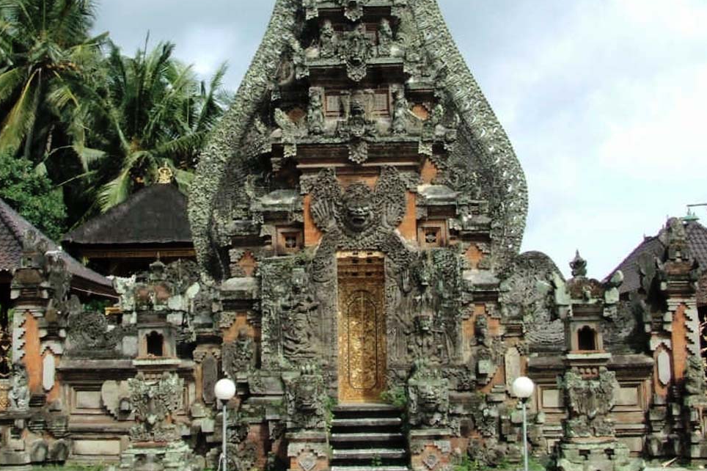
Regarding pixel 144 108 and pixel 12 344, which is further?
pixel 144 108

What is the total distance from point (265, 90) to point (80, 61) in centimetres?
1714

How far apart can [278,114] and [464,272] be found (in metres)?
4.31

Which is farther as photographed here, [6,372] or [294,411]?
[6,372]

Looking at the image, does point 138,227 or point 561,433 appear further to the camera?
point 138,227

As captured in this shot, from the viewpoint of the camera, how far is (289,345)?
44.3 ft

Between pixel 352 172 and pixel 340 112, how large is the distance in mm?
1293

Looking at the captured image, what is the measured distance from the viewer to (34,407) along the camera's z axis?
45.7 ft

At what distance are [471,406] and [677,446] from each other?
342 centimetres

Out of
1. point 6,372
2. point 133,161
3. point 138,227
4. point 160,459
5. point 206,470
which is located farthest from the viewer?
point 133,161

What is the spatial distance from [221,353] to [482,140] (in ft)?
21.2

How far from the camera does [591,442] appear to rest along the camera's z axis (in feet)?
37.1

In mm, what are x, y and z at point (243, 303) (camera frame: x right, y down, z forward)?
(-1851, 1136, 14059)

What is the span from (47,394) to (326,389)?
15.7 feet

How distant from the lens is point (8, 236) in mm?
17351

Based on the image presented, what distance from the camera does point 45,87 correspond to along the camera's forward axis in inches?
1193

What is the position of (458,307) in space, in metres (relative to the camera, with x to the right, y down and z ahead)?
(1.69, 1.16, 13.62)

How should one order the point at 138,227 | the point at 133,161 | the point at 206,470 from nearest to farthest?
1. the point at 206,470
2. the point at 138,227
3. the point at 133,161

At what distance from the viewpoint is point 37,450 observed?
13675 millimetres

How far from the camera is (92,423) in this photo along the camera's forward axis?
14102 mm

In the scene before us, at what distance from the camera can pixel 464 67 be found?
54.3 ft

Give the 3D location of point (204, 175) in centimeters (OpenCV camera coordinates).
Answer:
(-292, -117, 1638)

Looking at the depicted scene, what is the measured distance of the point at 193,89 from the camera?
122 feet
